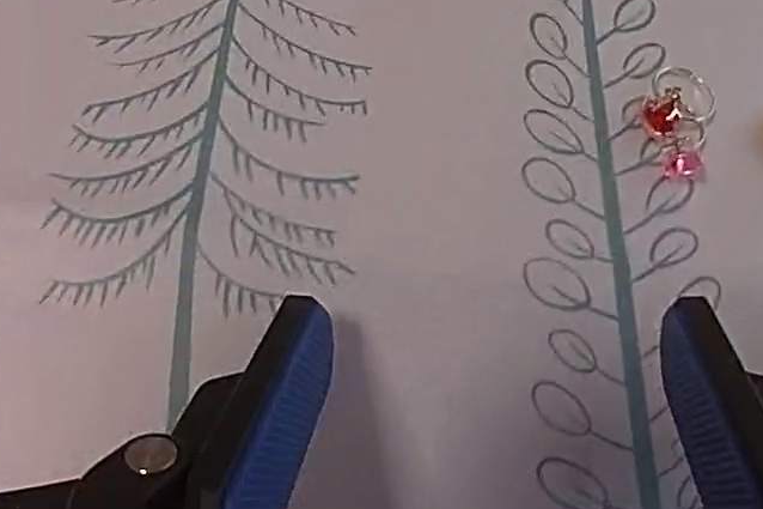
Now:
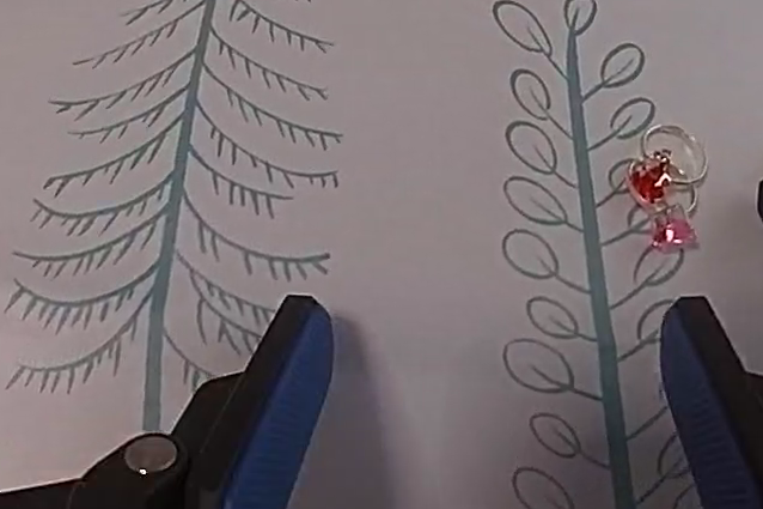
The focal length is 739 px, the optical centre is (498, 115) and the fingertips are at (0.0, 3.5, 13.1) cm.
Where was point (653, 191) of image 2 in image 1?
[664, 125]
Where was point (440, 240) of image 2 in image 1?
[463, 165]
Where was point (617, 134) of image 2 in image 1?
[630, 74]
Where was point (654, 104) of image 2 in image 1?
[665, 49]
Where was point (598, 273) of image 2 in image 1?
[613, 200]
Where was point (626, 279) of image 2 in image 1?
[639, 206]
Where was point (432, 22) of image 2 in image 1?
out of view
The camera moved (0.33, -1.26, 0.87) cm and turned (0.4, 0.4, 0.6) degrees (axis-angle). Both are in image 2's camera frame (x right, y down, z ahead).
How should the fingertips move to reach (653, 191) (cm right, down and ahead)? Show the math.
Same point in image 1: (664, 125)
Lens distortion: small
Without the rotation = (664, 125) rotated by (-0.4, -0.4, -0.6) degrees = (659, 128)
Shift in y = 128 - 191 = -63 px
Pixels from centre = 128 - 115 = 13 px
Depth = (focal length × move down - pixels from centre × move ahead) / shift = (739 × (-1.26) - 13 × 0.87) / (-63) = (-931.14 - 11.31) / (-63) = -942.45 / (-63) = 15.0 cm
Right of the camera = (x - centre x) × depth / focal length = (653 - 498) × 15.0 / 739 = 3.1 cm
Down from the camera = (y - centre y) × depth / focal length = (191 - 115) × 15.0 / 739 = 1.5 cm
From the fingertips = (right, down, depth) - fingertips = (3.1, 1.5, 15.0) - (0.0, 3.5, 13.1) = (3.1, -2.0, 1.9) cm
Between the fingers? no
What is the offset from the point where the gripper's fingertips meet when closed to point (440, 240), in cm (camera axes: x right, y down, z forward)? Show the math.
Same point in image 1: (463, 165)
Lens distortion: small
Without the rotation = (463, 165) rotated by (-0.4, -0.4, -0.6) degrees = (458, 171)
Shift in y = 171 - 240 = -69 px
Pixels from centre = 171 - 115 = 56 px
Depth = (focal length × move down - pixels from centre × move ahead) / shift = (739 × (-1.26) - 56 × 0.87) / (-69) = (-931.14 - 48.72) / (-69) = -979.86 / (-69) = 14.2 cm
Right of the camera = (x - centre x) × depth / focal length = (440 - 498) × 14.2 / 739 = -1.1 cm
Down from the camera = (y - centre y) × depth / focal length = (240 - 115) × 14.2 / 739 = 2.4 cm
From the fingertips = (right, down, depth) - fingertips = (-1.1, 2.4, 14.2) - (0.0, 3.5, 13.1) = (-1.1, -1.1, 1.1) cm
Between the fingers? maybe
